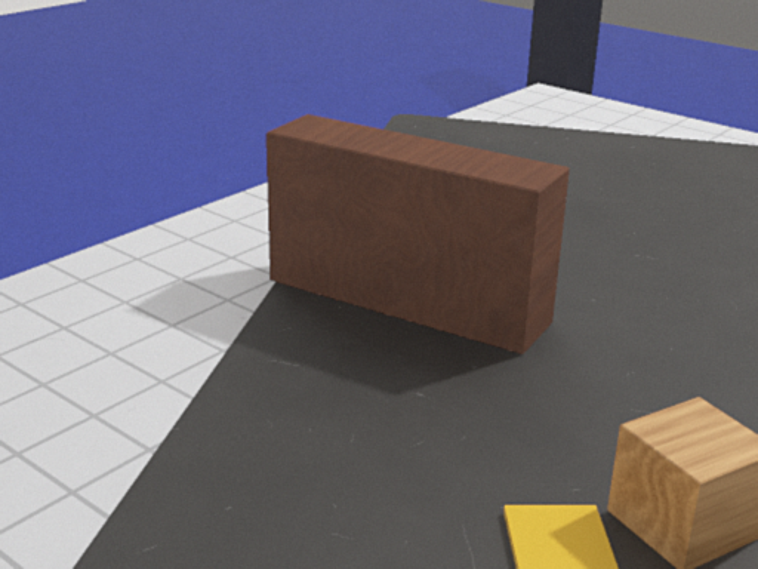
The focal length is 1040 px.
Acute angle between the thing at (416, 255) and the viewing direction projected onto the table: 60 deg
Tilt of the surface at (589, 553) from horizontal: 0 deg
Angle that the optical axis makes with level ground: 27 deg
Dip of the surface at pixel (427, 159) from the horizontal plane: 2 deg
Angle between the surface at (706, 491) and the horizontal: 89 deg
